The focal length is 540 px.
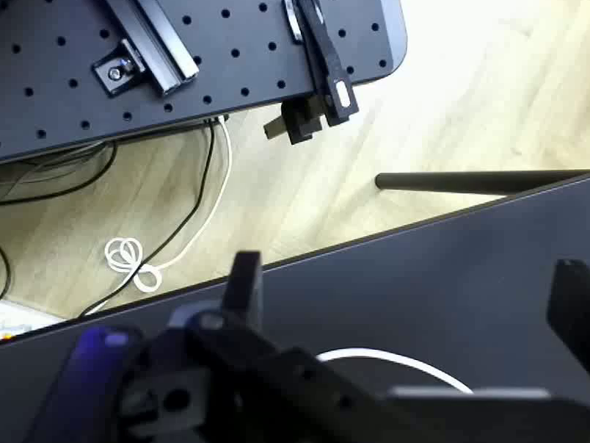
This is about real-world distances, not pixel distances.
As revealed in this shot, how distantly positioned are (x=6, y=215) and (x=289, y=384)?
1.224m

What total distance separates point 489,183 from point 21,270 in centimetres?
96.3

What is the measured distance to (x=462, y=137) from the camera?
4.506ft

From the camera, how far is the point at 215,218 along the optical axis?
4.103 feet

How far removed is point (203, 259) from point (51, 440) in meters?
1.182

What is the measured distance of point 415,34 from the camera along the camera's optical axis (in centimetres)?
132.0

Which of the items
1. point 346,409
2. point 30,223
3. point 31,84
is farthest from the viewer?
point 30,223

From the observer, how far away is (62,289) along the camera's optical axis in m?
1.187

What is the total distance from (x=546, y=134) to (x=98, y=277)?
118.6 centimetres

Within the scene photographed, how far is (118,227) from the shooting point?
1203mm

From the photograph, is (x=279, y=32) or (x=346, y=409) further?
(x=279, y=32)

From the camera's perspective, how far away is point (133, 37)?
1.415 ft

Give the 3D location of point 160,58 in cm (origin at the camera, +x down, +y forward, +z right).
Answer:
(-13.3, 43.9, -10.9)

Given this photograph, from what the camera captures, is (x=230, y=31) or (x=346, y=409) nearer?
(x=346, y=409)

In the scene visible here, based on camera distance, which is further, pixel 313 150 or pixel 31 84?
pixel 313 150

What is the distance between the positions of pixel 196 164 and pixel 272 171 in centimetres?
17.8

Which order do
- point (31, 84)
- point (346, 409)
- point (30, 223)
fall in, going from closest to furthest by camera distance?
point (346, 409), point (31, 84), point (30, 223)

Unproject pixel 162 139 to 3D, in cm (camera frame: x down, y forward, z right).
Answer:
(-18.3, 121.0, -29.6)

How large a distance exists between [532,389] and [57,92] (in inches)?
20.95

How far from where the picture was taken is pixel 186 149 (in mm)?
1224

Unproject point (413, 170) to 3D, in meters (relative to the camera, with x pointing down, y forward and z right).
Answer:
(-0.128, 1.353, 0.300)

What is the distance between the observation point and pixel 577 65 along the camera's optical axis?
4.710ft

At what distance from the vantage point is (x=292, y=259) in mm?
493
